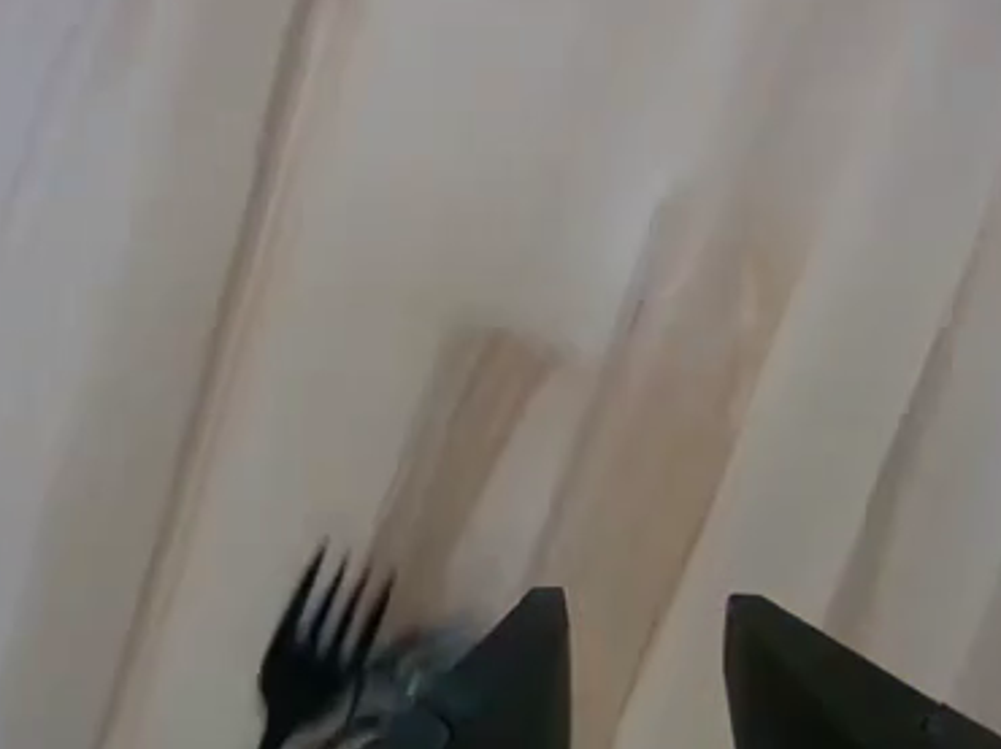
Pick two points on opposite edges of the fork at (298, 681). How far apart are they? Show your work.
Real size: about 2.8 cm
Endpoints: (260, 669), (355, 701)
Size in pixels = sqrt((355 - 260)^2 + (701 - 669)^2) = 100 px
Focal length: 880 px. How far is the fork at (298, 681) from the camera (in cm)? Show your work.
Distance = focal length * real size / size in pixels = 880 * 2.8 / 100 = 24.6 cm
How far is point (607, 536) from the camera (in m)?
0.250
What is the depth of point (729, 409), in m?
0.246
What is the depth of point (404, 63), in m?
0.224
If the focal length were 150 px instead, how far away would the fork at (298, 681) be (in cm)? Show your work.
Distance = focal length * real size / size in pixels = 150 * 2.8 / 100 = 4.2 cm
